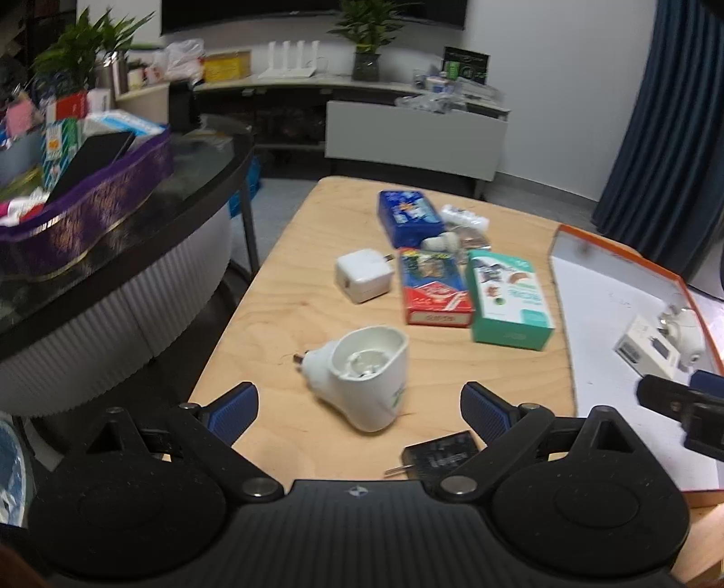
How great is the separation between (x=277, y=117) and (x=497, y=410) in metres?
1.341

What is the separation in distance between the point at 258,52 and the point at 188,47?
13.03 inches

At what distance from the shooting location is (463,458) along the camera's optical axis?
188 mm

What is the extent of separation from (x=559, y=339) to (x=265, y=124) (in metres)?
1.275

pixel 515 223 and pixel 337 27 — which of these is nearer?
pixel 515 223

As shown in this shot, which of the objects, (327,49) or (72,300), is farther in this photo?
(327,49)

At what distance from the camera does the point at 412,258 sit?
12.89 inches

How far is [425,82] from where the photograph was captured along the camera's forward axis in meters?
1.043

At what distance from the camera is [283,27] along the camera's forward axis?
104.9cm

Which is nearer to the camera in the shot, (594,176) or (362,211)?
(362,211)

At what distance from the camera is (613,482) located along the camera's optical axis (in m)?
0.050

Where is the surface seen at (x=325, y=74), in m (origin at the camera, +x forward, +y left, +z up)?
(1.162, 0.154, 0.990)

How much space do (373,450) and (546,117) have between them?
1.673 metres

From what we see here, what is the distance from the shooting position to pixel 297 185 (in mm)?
1292

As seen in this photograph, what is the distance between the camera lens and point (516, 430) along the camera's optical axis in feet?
0.265

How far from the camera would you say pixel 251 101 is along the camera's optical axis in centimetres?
104.2

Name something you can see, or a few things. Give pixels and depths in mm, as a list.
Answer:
- black plug adapter (441, 457): 188 mm
- wooden table (281, 317): 284 mm

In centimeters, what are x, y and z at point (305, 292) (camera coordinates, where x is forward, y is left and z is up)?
(30.8, 5.2, 1.8)
